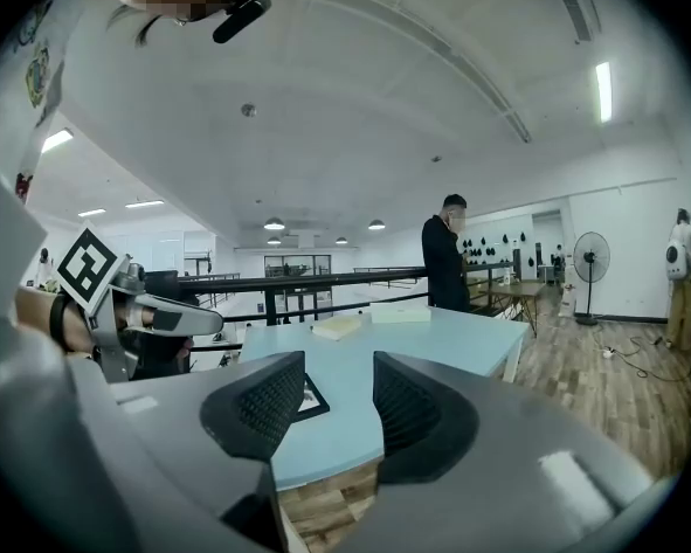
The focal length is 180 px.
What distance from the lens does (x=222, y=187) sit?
10.019ft

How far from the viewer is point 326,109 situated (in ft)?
6.22

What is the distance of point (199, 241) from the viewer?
3.93 m

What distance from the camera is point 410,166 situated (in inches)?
135.54

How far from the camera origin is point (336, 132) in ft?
7.77

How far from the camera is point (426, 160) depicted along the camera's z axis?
321.2cm

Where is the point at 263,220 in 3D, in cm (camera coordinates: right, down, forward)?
(-260.7, -177.7, 510.8)

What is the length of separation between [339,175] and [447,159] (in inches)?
97.38

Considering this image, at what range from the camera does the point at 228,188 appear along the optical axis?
126.65 inches

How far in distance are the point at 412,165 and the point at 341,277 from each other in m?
3.65

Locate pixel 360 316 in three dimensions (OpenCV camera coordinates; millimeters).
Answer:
(92, 240, 1050)

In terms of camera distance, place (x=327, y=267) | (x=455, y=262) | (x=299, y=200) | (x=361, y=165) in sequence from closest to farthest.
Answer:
(x=455, y=262) < (x=361, y=165) < (x=299, y=200) < (x=327, y=267)

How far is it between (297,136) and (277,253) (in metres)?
4.47

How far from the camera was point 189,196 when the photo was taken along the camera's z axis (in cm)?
211.0

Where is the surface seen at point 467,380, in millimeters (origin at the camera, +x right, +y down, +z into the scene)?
(53, 46, 63)

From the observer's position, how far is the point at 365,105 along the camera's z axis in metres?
1.89

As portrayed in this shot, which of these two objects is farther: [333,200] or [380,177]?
[333,200]

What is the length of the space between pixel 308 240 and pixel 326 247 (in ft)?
2.82

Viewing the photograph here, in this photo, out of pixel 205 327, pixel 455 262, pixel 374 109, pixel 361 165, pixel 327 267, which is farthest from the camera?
pixel 327 267

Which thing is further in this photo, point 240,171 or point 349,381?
point 240,171

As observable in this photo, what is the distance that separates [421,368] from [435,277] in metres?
1.54

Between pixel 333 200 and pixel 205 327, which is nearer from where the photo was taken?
pixel 205 327

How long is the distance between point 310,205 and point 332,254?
7.703ft
